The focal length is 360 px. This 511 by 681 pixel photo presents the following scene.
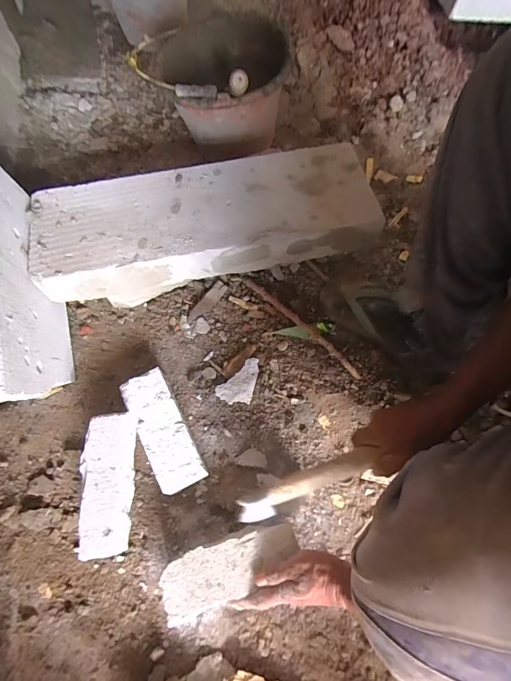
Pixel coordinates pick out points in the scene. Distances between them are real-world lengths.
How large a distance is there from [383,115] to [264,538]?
909 mm

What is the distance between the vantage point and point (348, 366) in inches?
25.70

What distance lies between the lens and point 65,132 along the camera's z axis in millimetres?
849

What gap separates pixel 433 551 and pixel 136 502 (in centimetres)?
46.5

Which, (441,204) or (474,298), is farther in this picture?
(474,298)

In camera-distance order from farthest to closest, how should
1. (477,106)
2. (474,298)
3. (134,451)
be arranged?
(134,451)
(474,298)
(477,106)

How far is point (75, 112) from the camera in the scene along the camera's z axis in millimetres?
876

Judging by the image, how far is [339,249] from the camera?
0.644m

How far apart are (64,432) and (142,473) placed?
151 millimetres

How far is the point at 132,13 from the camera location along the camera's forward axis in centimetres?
84.0

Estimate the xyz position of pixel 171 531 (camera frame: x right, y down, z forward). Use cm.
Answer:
(-13.0, 29.9, 55.9)

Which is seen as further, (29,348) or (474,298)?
(29,348)

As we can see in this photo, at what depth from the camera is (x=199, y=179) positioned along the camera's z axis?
62.8 cm

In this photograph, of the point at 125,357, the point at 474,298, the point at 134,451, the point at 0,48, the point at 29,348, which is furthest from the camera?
the point at 0,48

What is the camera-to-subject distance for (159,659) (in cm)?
49.8

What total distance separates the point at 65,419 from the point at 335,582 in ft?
1.588

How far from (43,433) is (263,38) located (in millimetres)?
842

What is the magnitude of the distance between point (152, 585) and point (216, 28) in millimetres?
1010

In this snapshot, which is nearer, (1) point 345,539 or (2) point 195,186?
(1) point 345,539

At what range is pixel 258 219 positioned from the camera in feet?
1.936

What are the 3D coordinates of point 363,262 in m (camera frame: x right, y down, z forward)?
(0.227, -0.163, 0.752)

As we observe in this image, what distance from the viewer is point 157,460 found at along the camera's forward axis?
0.562 metres

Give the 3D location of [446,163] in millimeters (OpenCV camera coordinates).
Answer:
(216, -200, 405)
